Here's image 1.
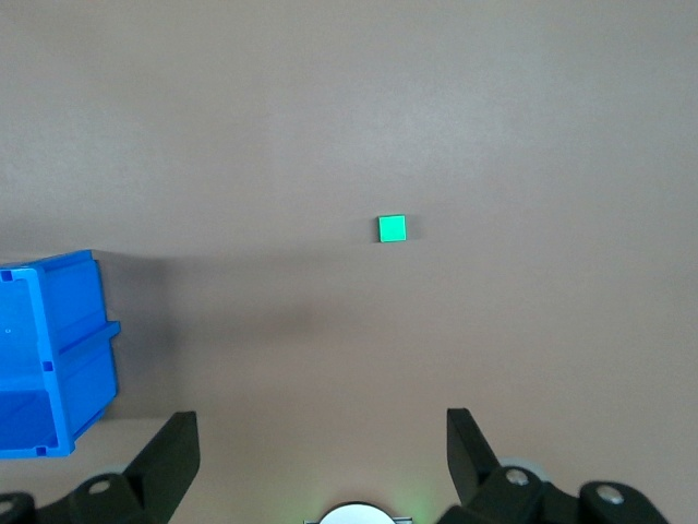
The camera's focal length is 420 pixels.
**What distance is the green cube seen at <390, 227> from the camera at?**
59 centimeters

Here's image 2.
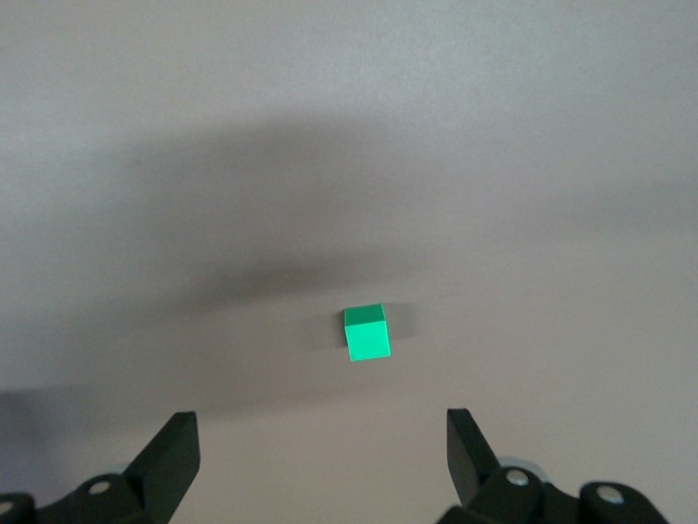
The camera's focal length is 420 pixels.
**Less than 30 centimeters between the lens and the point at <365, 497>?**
no

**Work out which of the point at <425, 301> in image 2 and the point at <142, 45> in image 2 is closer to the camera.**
the point at <142, 45> in image 2

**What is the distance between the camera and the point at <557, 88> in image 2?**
33 centimeters

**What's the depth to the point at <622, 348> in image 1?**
65 centimeters

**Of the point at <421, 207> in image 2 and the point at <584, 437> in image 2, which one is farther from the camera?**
the point at <584, 437> in image 2

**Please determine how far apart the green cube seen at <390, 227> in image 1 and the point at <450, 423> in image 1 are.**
46 centimeters

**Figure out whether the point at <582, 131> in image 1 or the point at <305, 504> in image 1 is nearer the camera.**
the point at <582, 131> in image 1

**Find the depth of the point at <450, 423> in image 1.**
14 centimeters

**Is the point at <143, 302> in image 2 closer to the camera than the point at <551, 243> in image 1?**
yes

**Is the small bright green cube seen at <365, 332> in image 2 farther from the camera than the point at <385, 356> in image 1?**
no

